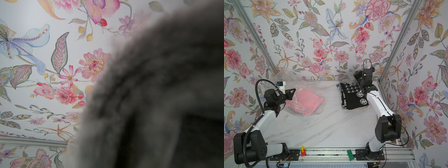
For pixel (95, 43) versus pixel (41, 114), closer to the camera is pixel (95, 43).
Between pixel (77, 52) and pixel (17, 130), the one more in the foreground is pixel (77, 52).
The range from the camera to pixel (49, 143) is 72.1 cm.
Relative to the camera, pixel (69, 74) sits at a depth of 38.8 cm.
